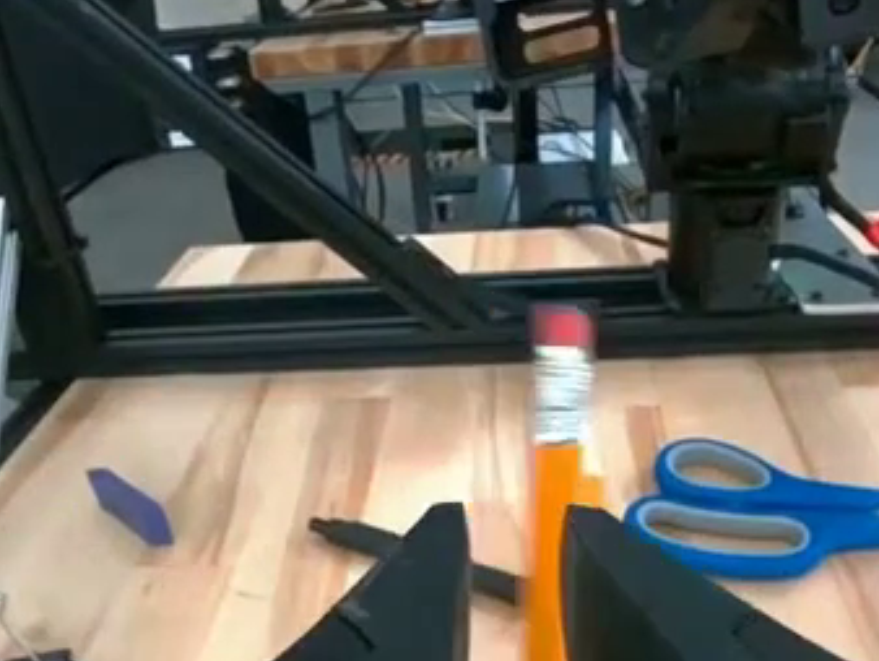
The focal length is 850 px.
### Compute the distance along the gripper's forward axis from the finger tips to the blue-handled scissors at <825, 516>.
18.3 cm

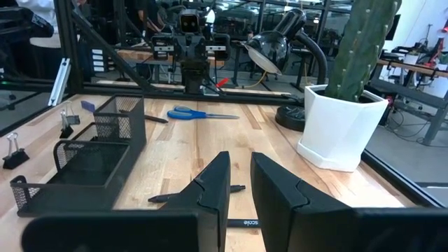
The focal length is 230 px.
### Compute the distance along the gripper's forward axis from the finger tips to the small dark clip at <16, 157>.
22.2 cm

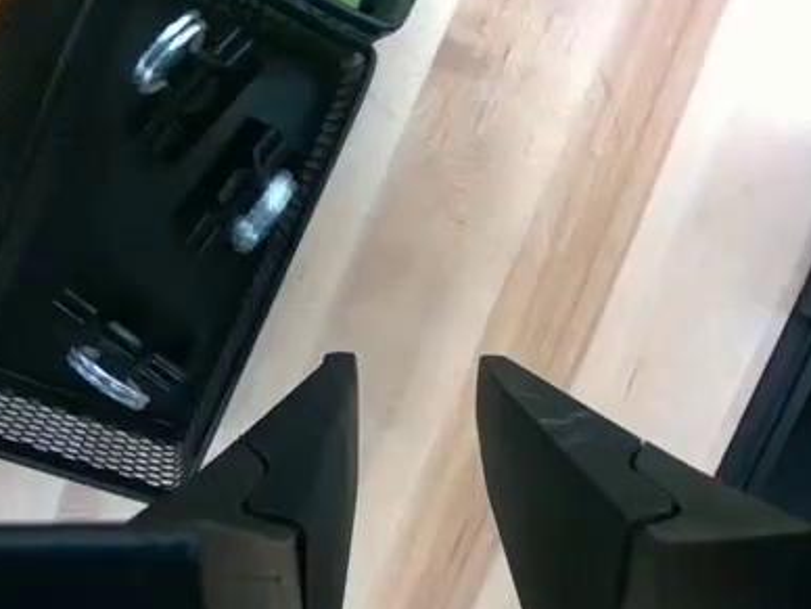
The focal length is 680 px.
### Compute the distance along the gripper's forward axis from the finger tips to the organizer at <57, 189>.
6.0 cm

